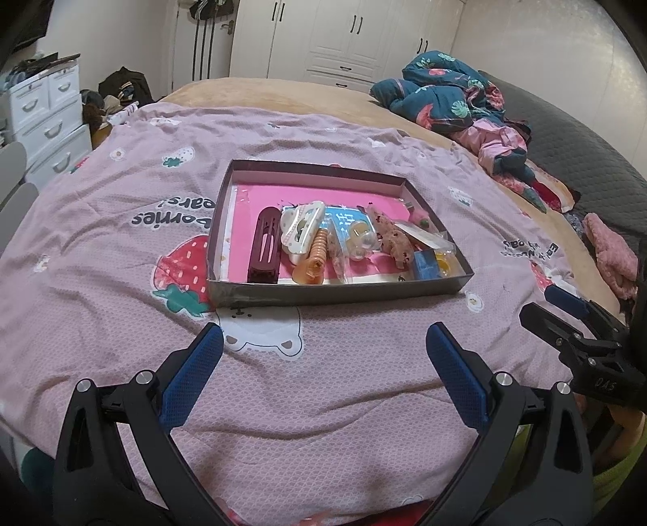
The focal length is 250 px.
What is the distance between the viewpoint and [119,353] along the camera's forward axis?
0.481 feet

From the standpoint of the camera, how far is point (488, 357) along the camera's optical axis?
223 millimetres

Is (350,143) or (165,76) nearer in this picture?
(350,143)

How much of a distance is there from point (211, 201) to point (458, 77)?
1.419 m

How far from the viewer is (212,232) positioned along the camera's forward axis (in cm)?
23.1

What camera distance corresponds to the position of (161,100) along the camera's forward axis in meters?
0.721

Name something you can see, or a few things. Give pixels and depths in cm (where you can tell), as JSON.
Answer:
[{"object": "speckled scrunchie", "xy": [393, 238], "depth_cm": 28.7}, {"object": "maroon hair clip", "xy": [265, 247], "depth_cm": 26.8}, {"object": "blue box", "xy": [427, 265], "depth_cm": 27.1}, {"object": "clear bag", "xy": [362, 238]}, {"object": "shallow dark box", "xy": [335, 292], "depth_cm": 22.6}, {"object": "pink strawberry bedspread", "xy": [363, 356], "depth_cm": 21.2}]

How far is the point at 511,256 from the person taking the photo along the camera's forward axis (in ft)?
1.278

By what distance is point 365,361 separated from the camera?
0.682ft

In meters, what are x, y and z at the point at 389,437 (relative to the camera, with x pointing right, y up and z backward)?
(0.055, -0.148, -0.161)

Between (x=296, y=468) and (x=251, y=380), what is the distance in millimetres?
79

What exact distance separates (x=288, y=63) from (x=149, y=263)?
262.9 cm

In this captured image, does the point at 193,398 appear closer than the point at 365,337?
Yes

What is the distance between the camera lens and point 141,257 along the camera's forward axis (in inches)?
8.81

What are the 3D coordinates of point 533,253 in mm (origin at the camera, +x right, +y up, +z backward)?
(468, 10, -409)

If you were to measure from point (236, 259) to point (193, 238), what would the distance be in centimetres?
6.4

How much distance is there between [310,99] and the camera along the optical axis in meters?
0.953

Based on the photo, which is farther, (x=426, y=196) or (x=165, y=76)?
(x=165, y=76)
